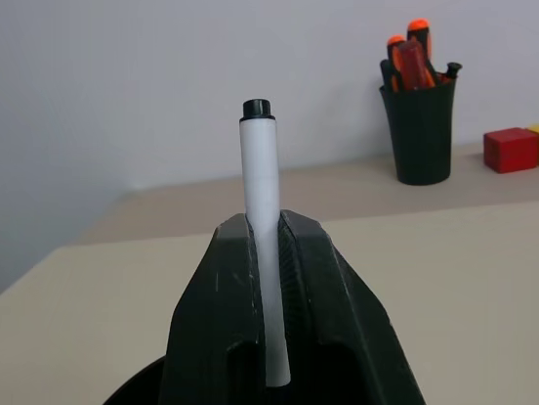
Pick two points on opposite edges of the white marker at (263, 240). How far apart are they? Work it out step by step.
Real size ≈ 6.7 cm
Opposite edges: (256, 100), (272, 385)
Apparent size = √((272 - 256)² + (385 - 100)²) = 285 px
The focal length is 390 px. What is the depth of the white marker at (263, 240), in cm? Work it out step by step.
Distance from the camera = focal length × real size / apparent size = 390 × 6.7 / 285 = 9.2 cm
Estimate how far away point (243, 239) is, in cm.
7.9
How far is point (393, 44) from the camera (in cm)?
47.6
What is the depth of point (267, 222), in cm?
9.4
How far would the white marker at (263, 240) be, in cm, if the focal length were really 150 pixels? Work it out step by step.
Distance from the camera = focal length × real size / apparent size = 150 × 6.7 / 285 = 3.5 cm
